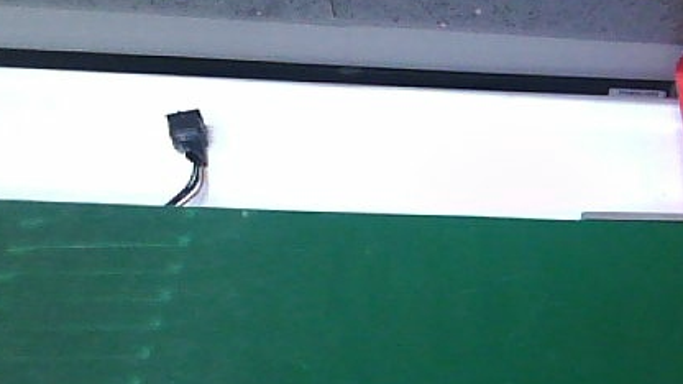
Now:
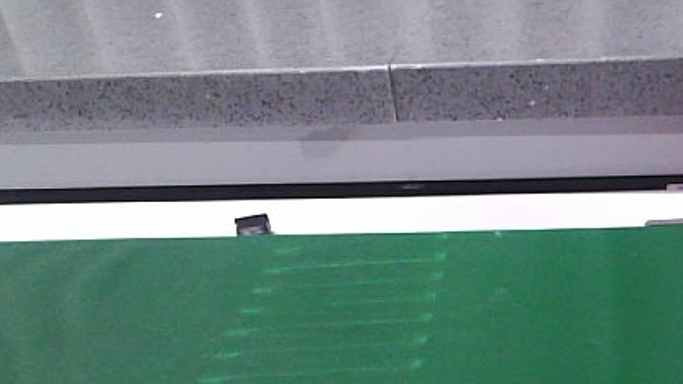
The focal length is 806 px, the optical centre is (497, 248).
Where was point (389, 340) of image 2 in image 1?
[339, 356]
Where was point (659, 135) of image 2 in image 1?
[605, 44]
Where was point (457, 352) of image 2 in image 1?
[401, 375]
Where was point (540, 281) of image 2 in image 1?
[479, 286]
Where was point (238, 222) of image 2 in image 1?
[170, 118]
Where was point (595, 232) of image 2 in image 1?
[533, 222]
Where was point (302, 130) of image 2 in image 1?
[231, 12]
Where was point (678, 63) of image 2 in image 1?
out of view
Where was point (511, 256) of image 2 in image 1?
[452, 250]
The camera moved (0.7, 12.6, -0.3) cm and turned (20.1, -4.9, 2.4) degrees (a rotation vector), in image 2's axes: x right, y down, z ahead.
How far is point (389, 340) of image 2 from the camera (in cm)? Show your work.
Match in image 1: (339, 356)
Lens distortion: small
With the camera's turn undone = (339, 356) rotated by (-20.1, 4.9, -2.4) degrees = (407, 674)
Shift in y = 674 - 340 = 334 px
Pixels from centre = 674 - 248 = 426 px
Depth = (focal length · move down - pixels from centre · move ahead) / shift = (806 · 12.6 - 426 · (-0.3)) / 334 = (10155.6 - (-127.8)) / 334 = 10283.4 / 334 = 30.8 cm
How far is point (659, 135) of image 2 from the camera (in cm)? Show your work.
Match in image 1: (605, 44)
Lens distortion: small
With the camera's turn undone = (605, 44) rotated by (-20.1, 4.9, -2.4) degrees = (670, 325)
Shift in y = 325 - 135 = 190 px
Pixels from centre = 325 - 248 = 77 px
Depth = (focal length · move down - pixels from centre · move ahead) / shift = (806 · 12.6 - 77 · (-0.3)) / 190 = (10155.6 - (-23.1)) / 190 = 10178.7 / 190 = 53.6 cm
